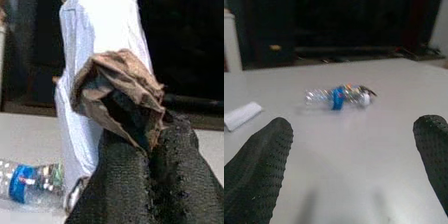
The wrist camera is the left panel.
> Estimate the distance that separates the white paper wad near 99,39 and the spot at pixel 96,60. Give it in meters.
I'd say 0.017 m.
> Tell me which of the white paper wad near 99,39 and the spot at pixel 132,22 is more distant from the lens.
Looks like the spot at pixel 132,22.
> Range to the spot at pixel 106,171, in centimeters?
Roughly 7.0 cm.
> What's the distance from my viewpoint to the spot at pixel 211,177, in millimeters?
Somewhere near 70 mm.
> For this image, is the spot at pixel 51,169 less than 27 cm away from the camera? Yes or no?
No.
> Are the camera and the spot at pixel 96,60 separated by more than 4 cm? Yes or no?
Yes.
